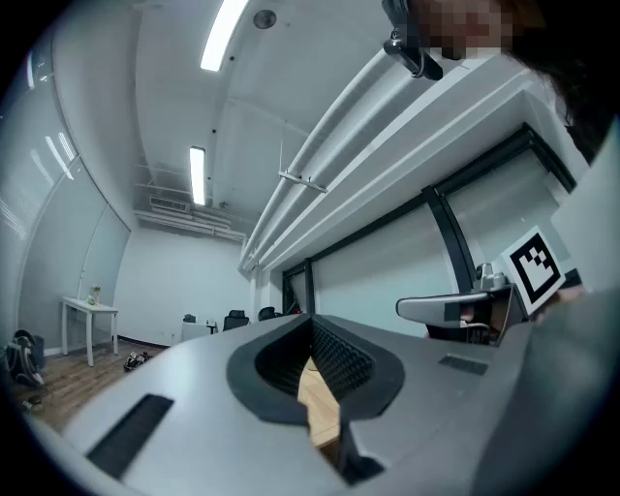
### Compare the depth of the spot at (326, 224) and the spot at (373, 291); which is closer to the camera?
the spot at (373, 291)

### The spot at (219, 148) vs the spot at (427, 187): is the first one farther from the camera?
yes

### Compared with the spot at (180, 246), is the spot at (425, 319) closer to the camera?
yes

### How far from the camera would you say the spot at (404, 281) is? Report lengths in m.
1.01 metres

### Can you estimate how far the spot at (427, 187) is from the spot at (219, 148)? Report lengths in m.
2.78 metres

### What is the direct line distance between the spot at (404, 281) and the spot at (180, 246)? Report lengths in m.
4.18 metres

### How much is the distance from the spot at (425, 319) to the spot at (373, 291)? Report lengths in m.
1.24 metres

